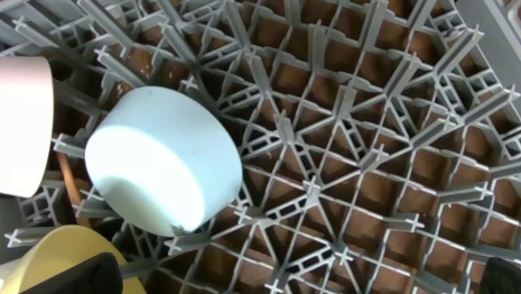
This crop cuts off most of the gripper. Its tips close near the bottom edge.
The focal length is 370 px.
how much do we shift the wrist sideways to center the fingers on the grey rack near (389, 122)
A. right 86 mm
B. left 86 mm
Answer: A. right 86 mm
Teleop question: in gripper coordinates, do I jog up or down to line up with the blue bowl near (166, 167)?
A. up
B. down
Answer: B. down
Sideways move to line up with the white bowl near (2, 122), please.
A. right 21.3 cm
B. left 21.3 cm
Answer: B. left 21.3 cm
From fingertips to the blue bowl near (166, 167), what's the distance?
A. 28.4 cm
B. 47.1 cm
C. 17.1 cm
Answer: C. 17.1 cm
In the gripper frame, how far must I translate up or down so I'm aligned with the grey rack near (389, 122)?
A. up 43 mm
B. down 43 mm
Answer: B. down 43 mm
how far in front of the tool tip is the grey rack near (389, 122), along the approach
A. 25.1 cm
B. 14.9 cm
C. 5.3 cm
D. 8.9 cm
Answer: A. 25.1 cm
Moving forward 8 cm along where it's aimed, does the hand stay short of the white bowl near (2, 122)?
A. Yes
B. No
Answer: A. Yes
